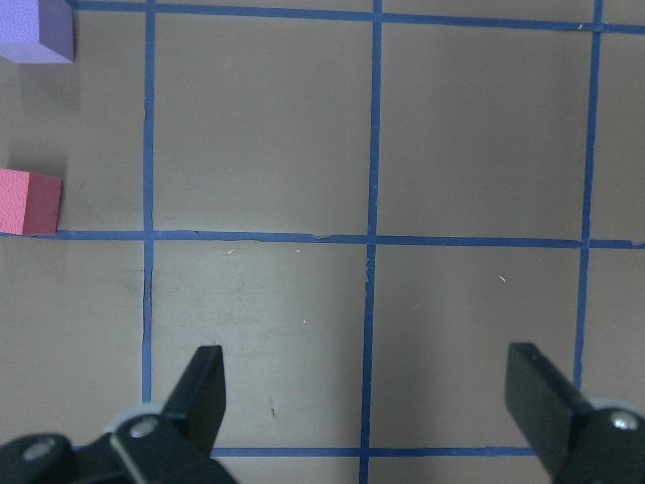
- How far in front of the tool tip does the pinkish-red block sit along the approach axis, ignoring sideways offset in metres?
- 0.290 m
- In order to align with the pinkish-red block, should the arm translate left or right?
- left
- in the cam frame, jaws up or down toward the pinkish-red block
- up
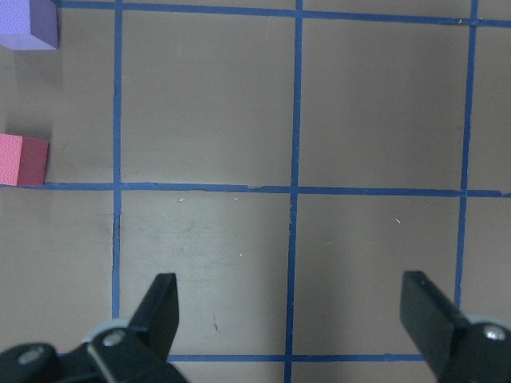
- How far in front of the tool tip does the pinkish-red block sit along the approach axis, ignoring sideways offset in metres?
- 0.291 m
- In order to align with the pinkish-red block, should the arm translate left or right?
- left
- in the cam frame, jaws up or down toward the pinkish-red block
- up
